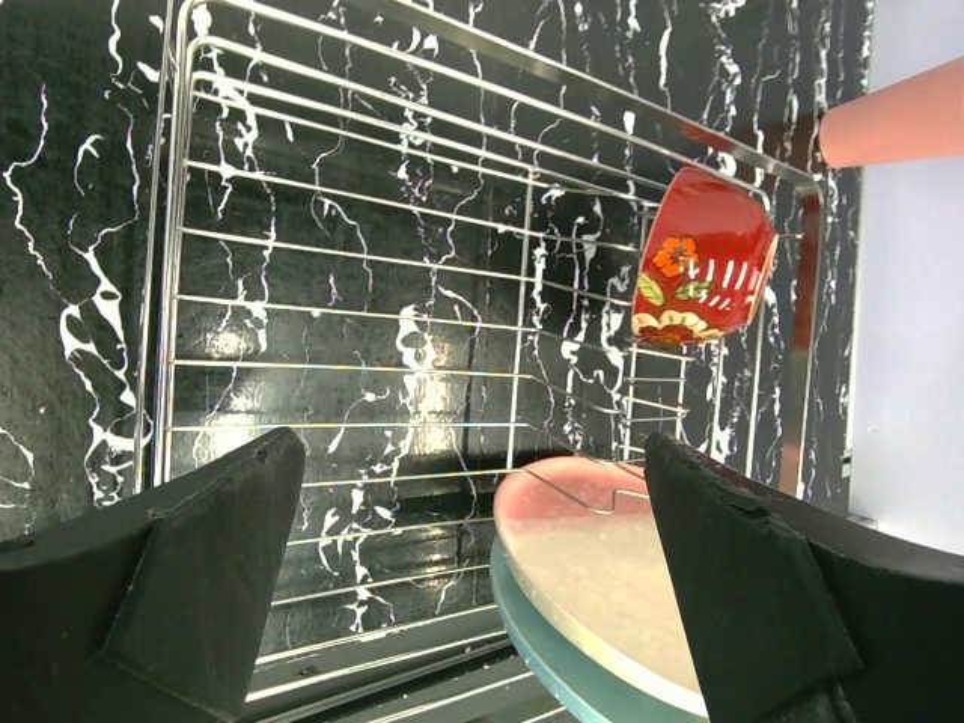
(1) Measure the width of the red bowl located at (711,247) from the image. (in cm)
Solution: Somewhere near 7.5 centimetres.
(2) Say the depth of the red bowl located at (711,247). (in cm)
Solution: 33.5 centimetres or so.
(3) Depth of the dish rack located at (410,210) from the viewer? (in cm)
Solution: Depth: 34.9 centimetres.
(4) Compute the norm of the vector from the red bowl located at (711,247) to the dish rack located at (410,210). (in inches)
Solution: ~6.9 inches
